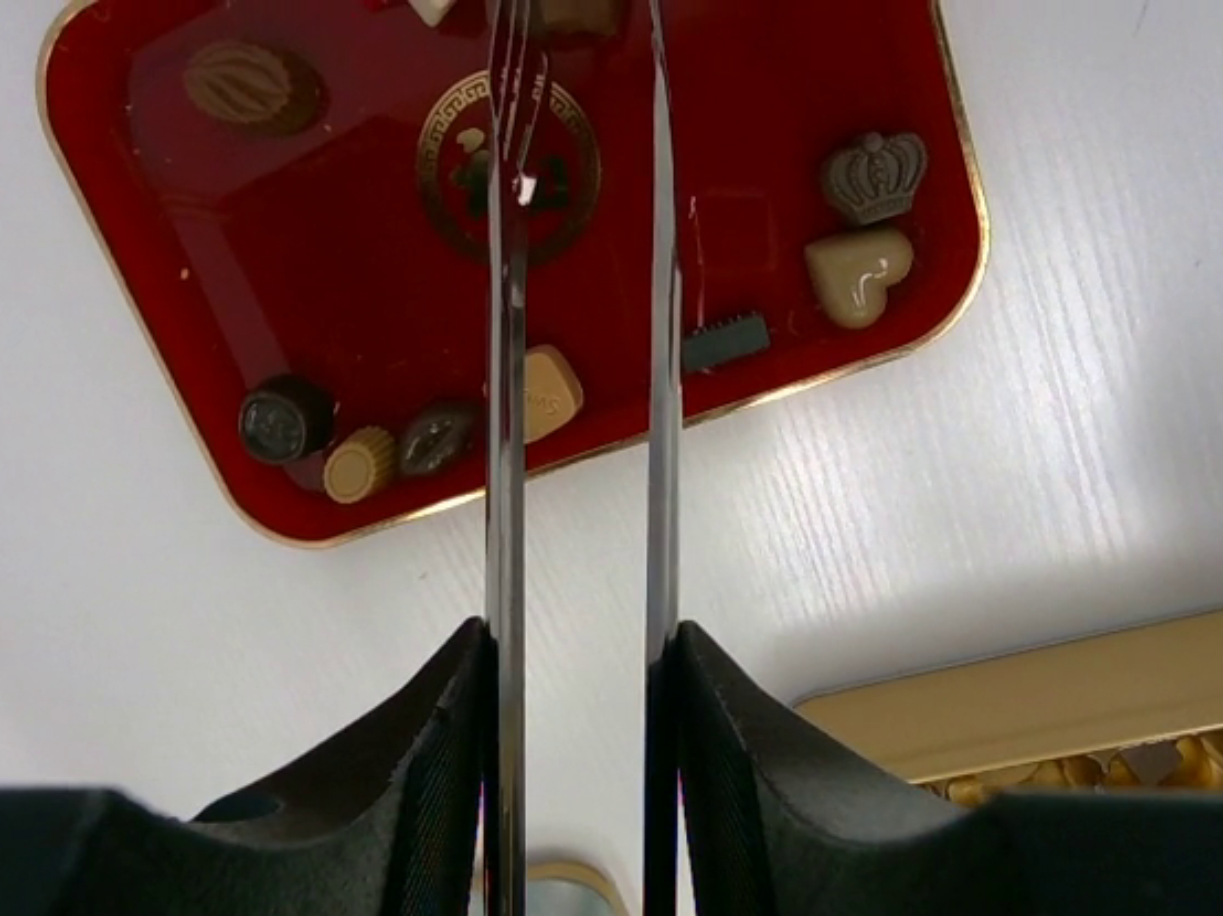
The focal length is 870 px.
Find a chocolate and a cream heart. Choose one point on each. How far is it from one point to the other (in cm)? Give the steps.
Chocolate: at (438, 435), depth ≈ 26.9 cm
Cream heart: at (855, 265), depth ≈ 23.7 cm
Difference across the image ≈ 12.8 cm
Depth difference = 26.9 - 23.7 = 3.2 cm
Distance = √(difference across the image² + depth difference²) = √(12.8² + 3.2²) = 13.2 cm
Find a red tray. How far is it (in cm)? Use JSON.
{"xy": [321, 252], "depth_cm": 26.8}
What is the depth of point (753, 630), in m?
0.290
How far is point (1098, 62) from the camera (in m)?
0.225
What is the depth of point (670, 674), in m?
0.135
